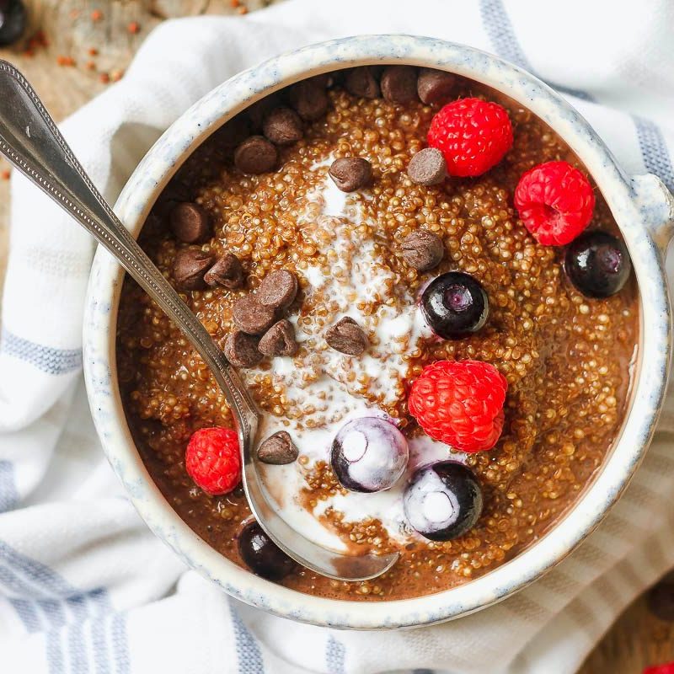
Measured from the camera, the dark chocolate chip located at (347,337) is 26 centimetres away.
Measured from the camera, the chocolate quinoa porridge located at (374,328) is 27 centimetres away.
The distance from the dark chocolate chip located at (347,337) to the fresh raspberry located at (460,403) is 3 centimetres.
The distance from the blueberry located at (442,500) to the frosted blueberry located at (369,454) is 2 centimetres.
